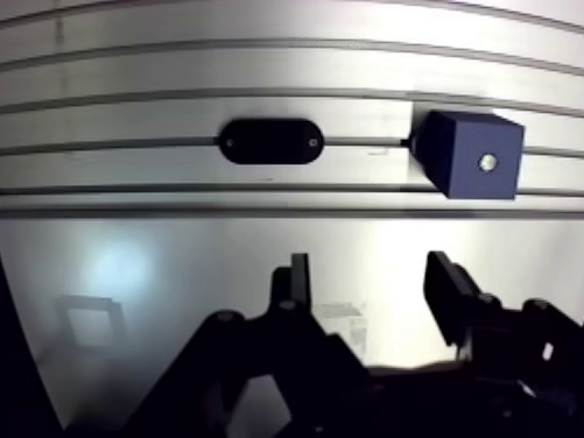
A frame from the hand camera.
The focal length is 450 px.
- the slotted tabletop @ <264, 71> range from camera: 422 millimeters
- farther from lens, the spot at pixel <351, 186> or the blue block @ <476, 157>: the spot at pixel <351, 186>
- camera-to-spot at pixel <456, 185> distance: 398 millimeters
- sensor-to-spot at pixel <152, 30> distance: 403 millimeters
